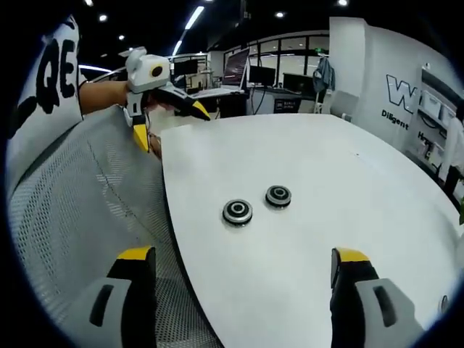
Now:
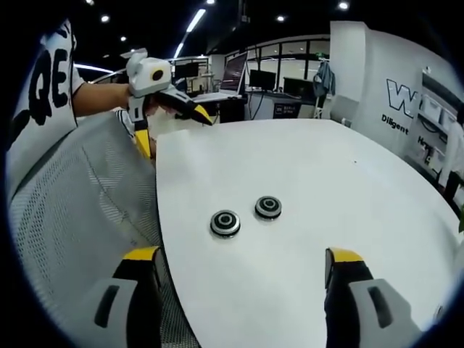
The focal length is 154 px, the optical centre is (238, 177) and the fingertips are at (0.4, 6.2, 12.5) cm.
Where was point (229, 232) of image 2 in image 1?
[242, 220]
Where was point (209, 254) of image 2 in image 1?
[222, 244]
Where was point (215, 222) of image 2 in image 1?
[228, 211]
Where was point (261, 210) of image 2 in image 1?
[272, 199]
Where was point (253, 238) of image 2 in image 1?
[264, 227]
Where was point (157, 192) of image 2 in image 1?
[165, 184]
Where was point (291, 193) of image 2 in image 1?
[299, 183]
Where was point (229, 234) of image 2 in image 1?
[242, 222]
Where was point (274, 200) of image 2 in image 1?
[284, 189]
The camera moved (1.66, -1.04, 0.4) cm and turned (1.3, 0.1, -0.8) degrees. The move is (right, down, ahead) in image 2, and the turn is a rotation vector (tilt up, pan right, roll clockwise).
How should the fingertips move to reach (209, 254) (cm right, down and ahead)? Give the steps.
Match in image 1: (222, 244)
Lens distortion: too large to triangulate
Depth by eye: about 18.4 cm
Right of the camera: about -3.9 cm
Down from the camera: about 10.3 cm
Offset = (right, down, depth) - fingertips = (-3.9, 10.3, 18.4) - (0.4, 6.2, 12.5) = (-4.3, 4.1, 5.9) cm
If I closed now, would that point be between the fingertips? no
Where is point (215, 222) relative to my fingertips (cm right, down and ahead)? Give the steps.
Match in image 1: (228, 211)
Lens distortion: small
Without the rotation = (228, 211) rotated by (-1.3, -0.1, 0.8) degrees = (227, 215)
Shift in x = 227 - 215 = 12 px
Pixels from centre = 227 - 238 = -11 px
Depth = (focal length * move right - pixels from centre * move ahead) / shift = (154 * 1.66 - (-11) * 0.4) / 12 = (255.64 - (-4.4)) / 12 = 260.04 / 12 = 21.7 cm
Right of the camera: about -3.4 cm
Down from the camera: about 6.6 cm
Offset = (right, down, depth) - fingertips = (-3.4, 6.6, 21.7) - (0.4, 6.2, 12.5) = (-3.8, 0.4, 9.2) cm
If I closed now, would that point be between the fingertips? no
